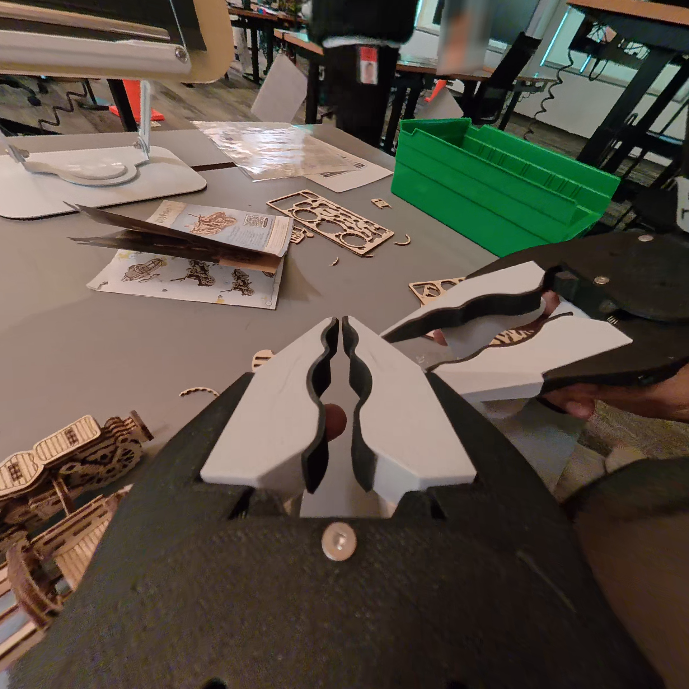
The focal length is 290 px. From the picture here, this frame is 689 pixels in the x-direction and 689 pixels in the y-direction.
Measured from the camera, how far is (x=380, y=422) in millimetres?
77

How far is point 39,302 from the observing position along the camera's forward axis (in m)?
0.241

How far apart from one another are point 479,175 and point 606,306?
33.4cm

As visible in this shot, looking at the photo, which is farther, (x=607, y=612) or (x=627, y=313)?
(x=627, y=313)

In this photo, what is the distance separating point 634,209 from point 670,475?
1.986 meters

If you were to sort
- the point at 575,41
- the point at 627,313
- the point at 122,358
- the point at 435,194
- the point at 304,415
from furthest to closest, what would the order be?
the point at 575,41
the point at 435,194
the point at 122,358
the point at 627,313
the point at 304,415

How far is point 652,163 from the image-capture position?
14.933 ft

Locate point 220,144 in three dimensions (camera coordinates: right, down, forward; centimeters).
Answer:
(-22.6, -36.6, 52.7)

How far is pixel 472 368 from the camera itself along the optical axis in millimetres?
138

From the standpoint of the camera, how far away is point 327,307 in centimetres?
29.9

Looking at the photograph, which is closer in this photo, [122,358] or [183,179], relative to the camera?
[122,358]

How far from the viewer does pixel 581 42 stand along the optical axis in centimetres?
124.7

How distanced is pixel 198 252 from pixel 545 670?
0.972ft

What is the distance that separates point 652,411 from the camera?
0.560 feet

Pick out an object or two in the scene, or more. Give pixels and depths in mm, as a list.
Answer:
- person (357,56): 1093 mm
- table (359,294): 320 mm
- green bin (503,186): 378 mm
- open instruction booklet (223,231): 349 mm
- partly built wooden model (67,458): 136 mm

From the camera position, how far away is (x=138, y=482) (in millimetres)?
64

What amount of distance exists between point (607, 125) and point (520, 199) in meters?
1.361

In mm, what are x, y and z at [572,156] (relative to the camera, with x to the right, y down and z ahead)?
(3140, -2591, 3986)
